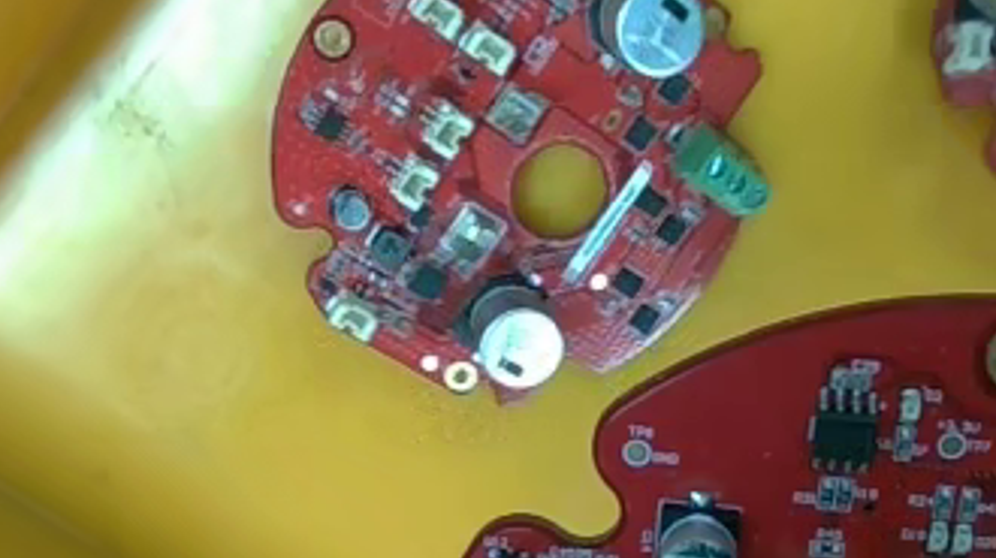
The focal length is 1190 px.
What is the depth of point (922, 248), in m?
0.250
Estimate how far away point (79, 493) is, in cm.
24.4
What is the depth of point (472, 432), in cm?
25.1
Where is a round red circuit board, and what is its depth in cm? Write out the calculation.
Pixel: (411, 119)
Edges: (313, 26), (714, 272)
Size in the image = √((714 - 313)² + (272 - 26)²) = 470 px
True size ≈ 9.0 cm
Distance = focal length × true size / size in the image = 1190 × 9.0 / 470 = 22.8 cm
